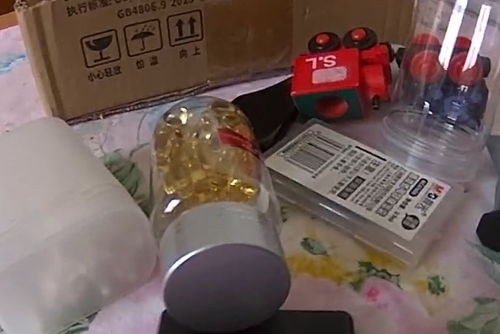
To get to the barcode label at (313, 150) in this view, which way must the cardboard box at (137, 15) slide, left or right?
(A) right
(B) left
A
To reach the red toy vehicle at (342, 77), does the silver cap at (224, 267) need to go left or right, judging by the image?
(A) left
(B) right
B
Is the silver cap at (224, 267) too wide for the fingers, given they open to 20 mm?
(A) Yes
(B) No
A
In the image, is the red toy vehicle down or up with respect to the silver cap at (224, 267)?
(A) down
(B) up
B
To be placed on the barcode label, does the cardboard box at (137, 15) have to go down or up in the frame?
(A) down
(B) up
A
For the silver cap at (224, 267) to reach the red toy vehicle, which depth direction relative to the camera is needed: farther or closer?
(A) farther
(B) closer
A
